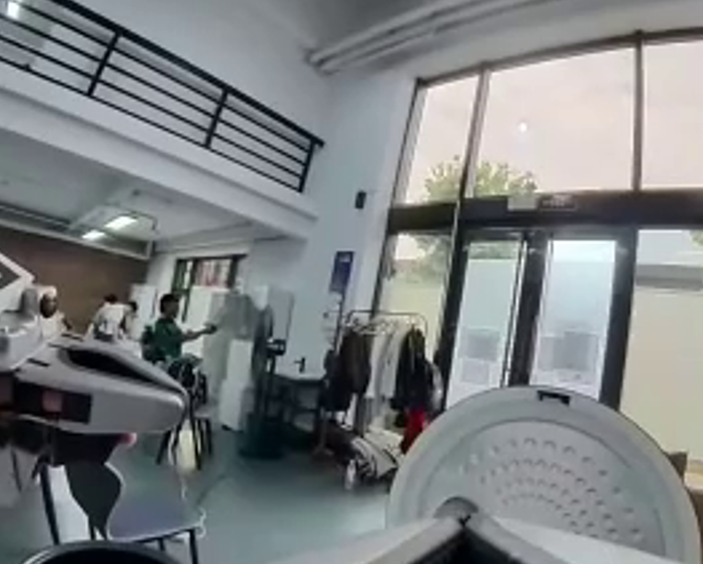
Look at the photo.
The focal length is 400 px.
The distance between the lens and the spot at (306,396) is 439 cm.
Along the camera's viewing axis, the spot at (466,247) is 388 cm out.
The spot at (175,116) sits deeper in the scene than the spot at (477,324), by 77 cm.
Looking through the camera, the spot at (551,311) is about 307 cm away.
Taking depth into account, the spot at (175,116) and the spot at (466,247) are 339 cm apart.
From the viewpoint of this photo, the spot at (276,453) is 399 cm away.
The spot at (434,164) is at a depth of 448 cm.
